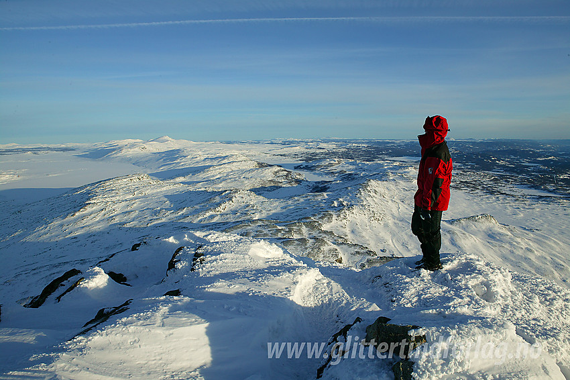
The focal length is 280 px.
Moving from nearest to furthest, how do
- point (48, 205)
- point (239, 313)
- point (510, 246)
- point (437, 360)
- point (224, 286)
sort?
point (437, 360) → point (239, 313) → point (224, 286) → point (510, 246) → point (48, 205)

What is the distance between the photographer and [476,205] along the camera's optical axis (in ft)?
130

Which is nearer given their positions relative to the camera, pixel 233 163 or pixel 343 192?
pixel 343 192

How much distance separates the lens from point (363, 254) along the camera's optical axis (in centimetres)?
1455

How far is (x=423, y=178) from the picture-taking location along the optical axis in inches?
221

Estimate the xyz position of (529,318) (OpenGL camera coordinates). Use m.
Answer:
(3.95, -2.07, -4.48)

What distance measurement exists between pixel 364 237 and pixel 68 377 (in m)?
21.4

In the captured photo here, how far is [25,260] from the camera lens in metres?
19.8

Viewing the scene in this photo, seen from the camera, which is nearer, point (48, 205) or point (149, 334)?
point (149, 334)

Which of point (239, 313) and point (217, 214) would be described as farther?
point (217, 214)

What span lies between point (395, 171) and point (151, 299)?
2621 inches

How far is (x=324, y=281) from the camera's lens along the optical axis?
614 cm

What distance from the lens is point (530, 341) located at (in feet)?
12.6

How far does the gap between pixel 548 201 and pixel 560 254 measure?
2708 centimetres

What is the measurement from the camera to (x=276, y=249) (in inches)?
326

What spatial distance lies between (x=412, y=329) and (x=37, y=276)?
2026 cm

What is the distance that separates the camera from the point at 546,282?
220 inches

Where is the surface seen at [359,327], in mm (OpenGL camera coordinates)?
(1026, -1908, -3842)

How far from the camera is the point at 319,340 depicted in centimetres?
454

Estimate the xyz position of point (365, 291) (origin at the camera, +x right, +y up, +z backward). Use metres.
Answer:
(1.69, -2.13, -5.85)

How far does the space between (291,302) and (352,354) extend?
5.96 ft

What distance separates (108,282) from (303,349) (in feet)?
18.0

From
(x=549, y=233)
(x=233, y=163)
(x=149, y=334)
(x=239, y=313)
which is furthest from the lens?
(x=233, y=163)
